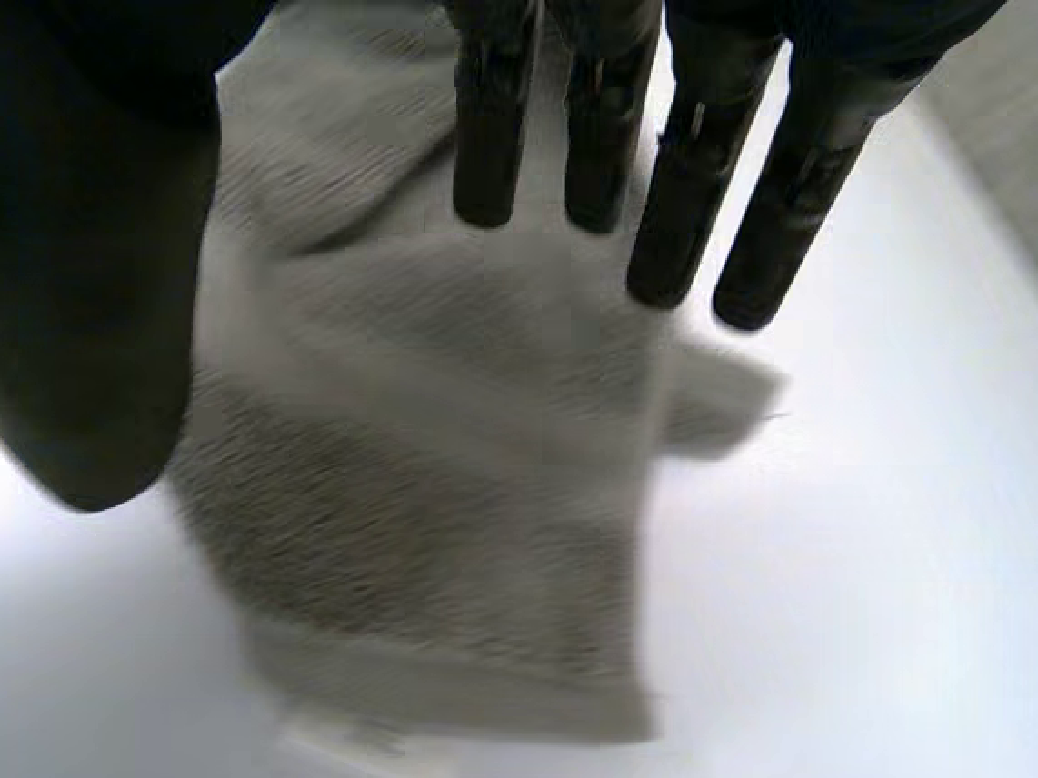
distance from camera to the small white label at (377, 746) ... 19.4 cm
